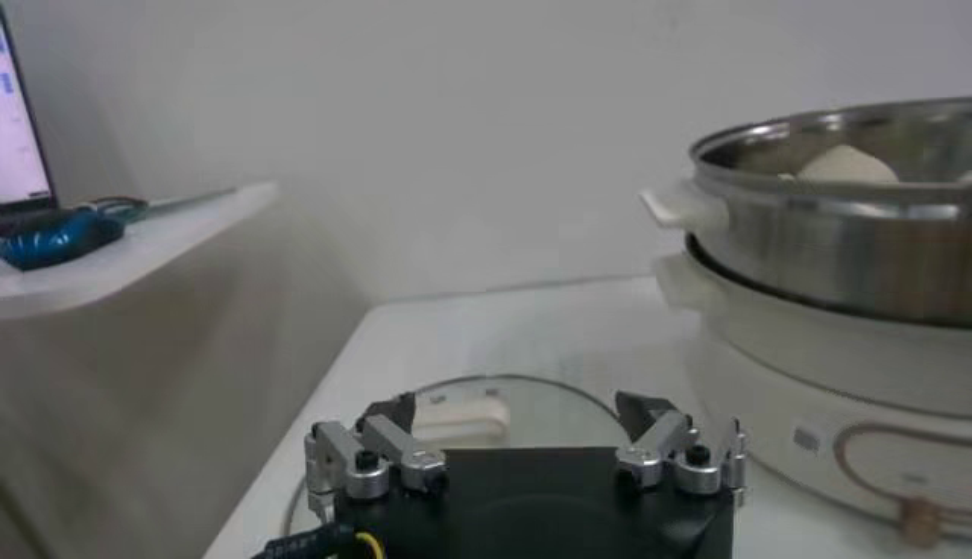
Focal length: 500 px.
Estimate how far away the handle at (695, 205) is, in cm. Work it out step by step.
Real size ≈ 5.3 cm
Endpoints: (647, 205), (726, 205)
Size in the image = 726 - 647 = 79 px
Depth = focal length × real size / size in the image = 500 × 5.3 / 79 = 33.5 cm
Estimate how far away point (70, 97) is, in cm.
67.3
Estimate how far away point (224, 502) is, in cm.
94.1
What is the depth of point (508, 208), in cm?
69.2
